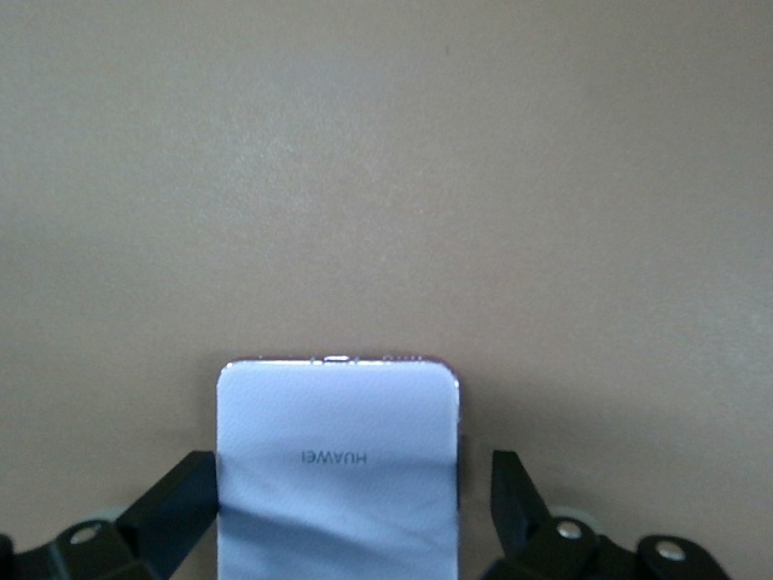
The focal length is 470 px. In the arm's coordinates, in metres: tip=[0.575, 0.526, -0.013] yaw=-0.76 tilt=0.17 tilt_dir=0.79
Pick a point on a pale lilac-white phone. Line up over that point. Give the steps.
Pale lilac-white phone: at (338, 465)
Where the gripper would land: (358, 462)
Gap right in the picture ≈ -0.005 m
Gap up in the picture ≈ 0.005 m
Picture right, in the arm's axes = (cos(yaw), sin(yaw)) = (cos(-0.76), sin(-0.76)) = (0.725, -0.689)
Picture up, in the arm's axes = (-sin(yaw), cos(yaw)) = (0.689, 0.725)
Move = gap right × picture right + gap up × picture up = -0.005 × (0.725, -0.689) + 0.005 × (0.689, 0.725) = (0.000, 0.007) m
Target = tip + move = (0.575, 0.526) + (0.000, 0.007) = (0.575, 0.533) m
Length of the move = √(0.000² + 0.007²) = 0.007 m
Lined up before moving (within 0.02 m)? 0.007 < 0.02, so yes
